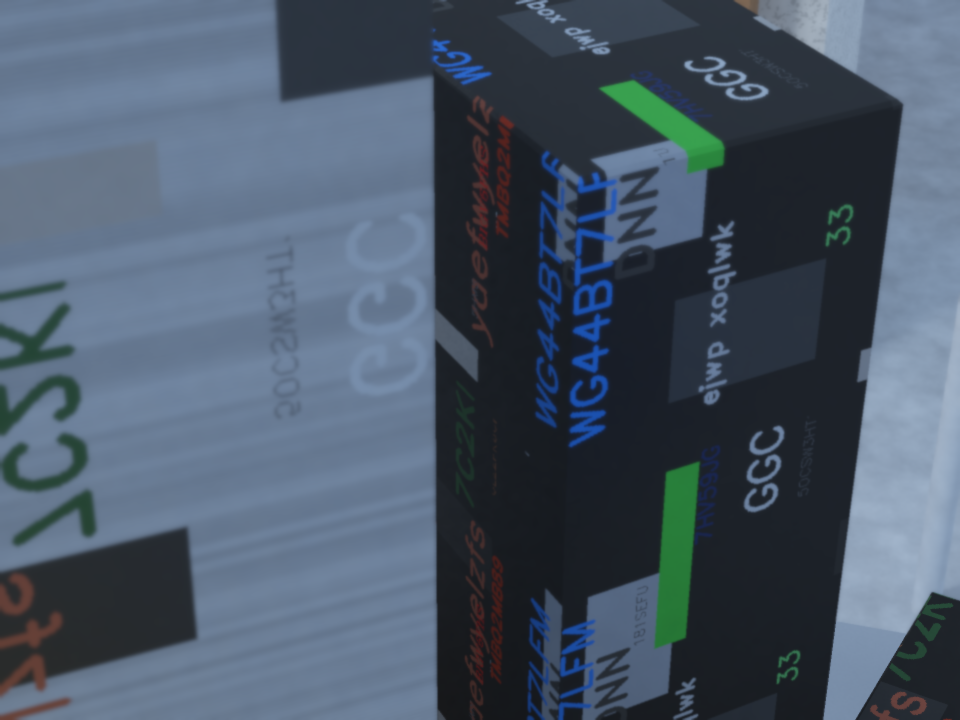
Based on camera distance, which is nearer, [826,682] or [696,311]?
[696,311]

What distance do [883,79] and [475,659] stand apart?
2774 mm

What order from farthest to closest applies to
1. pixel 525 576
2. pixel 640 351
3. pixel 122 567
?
pixel 525 576, pixel 640 351, pixel 122 567

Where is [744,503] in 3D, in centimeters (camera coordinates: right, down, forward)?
(4.8, 2.6, 36.4)

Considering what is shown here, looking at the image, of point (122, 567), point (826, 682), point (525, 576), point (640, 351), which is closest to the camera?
point (122, 567)

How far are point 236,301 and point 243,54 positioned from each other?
0.031 metres

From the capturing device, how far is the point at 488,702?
1.300 ft

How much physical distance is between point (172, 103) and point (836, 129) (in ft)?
0.477

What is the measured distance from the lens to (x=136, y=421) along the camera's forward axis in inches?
9.30

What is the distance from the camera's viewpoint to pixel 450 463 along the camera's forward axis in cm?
38.3

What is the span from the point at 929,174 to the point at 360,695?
8.586 ft

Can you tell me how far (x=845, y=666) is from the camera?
1.731 feet

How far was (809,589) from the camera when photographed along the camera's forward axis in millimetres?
385

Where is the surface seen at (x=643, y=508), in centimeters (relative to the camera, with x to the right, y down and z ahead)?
(2.8, 2.6, 35.2)

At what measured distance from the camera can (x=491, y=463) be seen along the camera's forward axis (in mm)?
366

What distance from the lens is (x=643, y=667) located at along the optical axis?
14.67 inches

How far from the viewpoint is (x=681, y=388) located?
34.2 centimetres

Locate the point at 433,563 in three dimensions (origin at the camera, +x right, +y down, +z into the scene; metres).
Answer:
(-0.006, 0.027, 0.266)

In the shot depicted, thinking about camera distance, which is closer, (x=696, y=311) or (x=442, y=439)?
(x=696, y=311)

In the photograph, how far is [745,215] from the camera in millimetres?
330

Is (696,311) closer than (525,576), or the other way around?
(696,311)

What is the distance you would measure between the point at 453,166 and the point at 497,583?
0.081 m

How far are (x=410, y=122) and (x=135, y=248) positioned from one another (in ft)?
0.113
